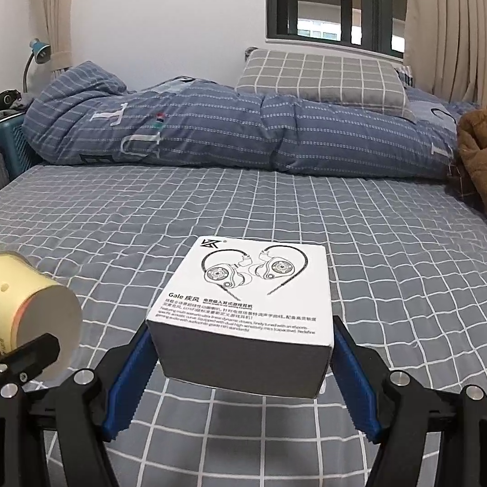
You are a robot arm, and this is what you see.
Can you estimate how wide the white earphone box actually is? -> about 3 in
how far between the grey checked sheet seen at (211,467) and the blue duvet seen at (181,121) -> about 31 in
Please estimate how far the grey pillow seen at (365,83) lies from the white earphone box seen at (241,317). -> about 38 in
